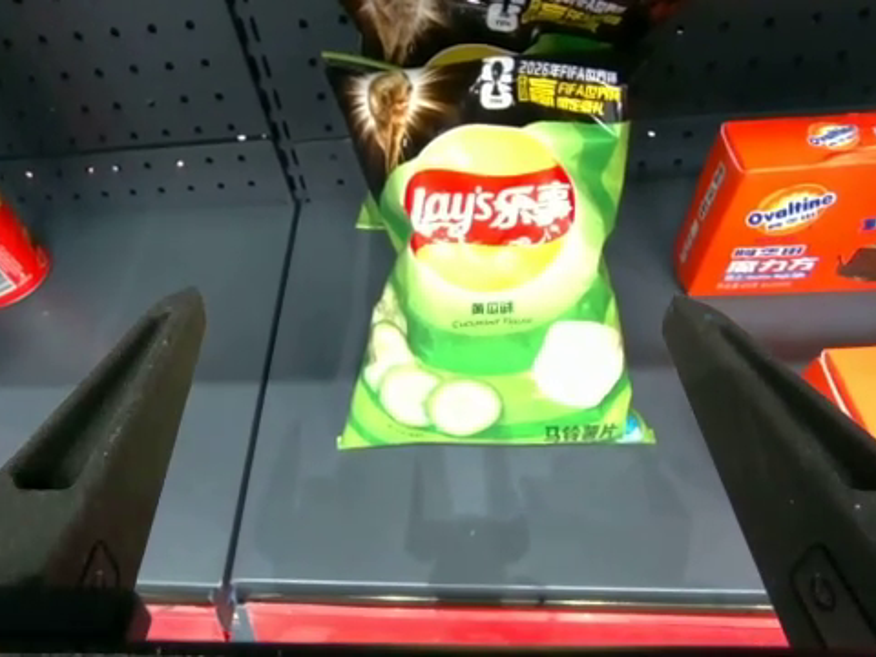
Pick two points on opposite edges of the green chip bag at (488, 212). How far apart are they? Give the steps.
True span ≈ 18.7 cm
Edges: (483, 61), (496, 444)
Span in the image = sqrt((496 - 483)^2 + (444 - 61)^2) = 383 px
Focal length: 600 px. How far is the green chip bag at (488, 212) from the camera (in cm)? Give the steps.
Depth = focal length * true span / span in the image = 600 * 18.7 / 383 = 29.3 cm
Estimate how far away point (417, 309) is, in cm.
28.1
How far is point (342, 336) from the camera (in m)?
0.39
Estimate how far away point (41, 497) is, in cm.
7.2
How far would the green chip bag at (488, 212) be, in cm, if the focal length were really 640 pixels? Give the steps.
Depth = focal length * true span / span in the image = 640 * 18.7 / 383 = 31.2 cm
